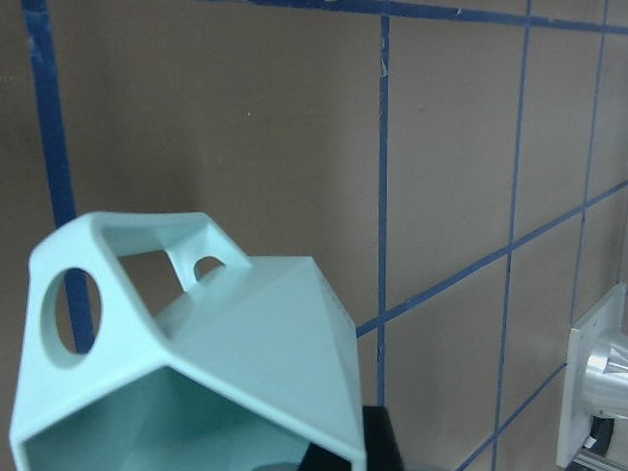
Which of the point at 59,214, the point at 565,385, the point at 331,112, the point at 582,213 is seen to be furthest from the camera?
the point at 565,385

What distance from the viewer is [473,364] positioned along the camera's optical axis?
60.9 cm

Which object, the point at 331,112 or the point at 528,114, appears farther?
the point at 528,114

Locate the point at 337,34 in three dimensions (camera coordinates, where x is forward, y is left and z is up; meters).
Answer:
(0.359, -0.015, 0.130)

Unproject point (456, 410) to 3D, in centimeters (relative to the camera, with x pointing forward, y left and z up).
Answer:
(59.9, -15.4, -18.9)

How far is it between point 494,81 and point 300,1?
267 mm

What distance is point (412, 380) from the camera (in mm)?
515

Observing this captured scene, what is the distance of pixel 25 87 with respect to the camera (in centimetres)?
22.7

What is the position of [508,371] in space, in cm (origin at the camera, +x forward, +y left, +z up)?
(69.3, -24.2, -16.9)

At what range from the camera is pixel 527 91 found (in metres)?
0.585

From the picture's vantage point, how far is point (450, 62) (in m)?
0.465

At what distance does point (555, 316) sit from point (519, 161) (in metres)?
0.294

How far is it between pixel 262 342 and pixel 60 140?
159 mm

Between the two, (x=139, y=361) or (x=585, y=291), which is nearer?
(x=139, y=361)

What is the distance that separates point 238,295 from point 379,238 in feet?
0.945

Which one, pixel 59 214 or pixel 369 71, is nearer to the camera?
pixel 59 214

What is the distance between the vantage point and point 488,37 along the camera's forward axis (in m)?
0.506

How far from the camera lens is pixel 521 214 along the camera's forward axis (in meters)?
0.634

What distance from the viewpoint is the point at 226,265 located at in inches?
7.62

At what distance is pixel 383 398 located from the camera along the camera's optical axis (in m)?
0.483

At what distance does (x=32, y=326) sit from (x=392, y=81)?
1.109 ft

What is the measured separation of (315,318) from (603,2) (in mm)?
730

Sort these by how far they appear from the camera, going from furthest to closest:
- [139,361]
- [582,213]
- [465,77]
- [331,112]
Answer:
[582,213] → [465,77] → [331,112] → [139,361]
